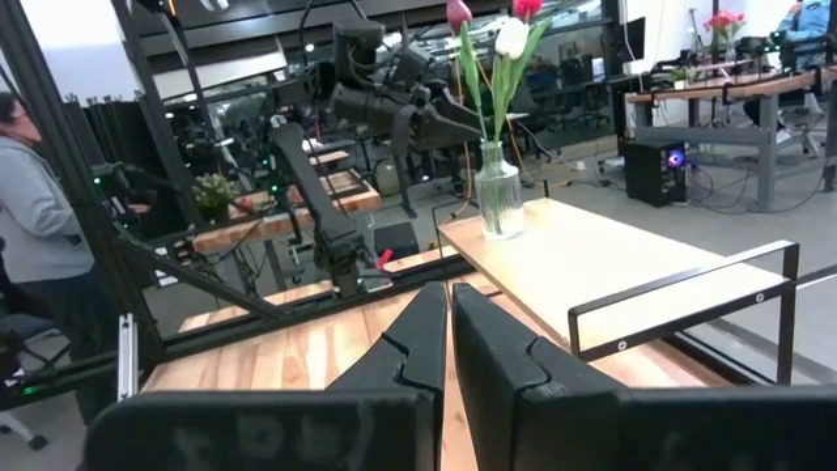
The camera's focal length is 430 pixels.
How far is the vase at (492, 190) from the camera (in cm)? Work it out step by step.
True size ~ 5.7 cm
Opposite edges: (477, 193), (520, 187)
Size in the image = sqrt((520 - 477)**2 + (193 - 187)**2) = 43 px
Distance from the camera = focal length * true size / size in the image = 430 * 5.7 / 43 = 57.0 cm
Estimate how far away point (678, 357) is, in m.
0.495
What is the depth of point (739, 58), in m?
2.977
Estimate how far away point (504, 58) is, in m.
0.523
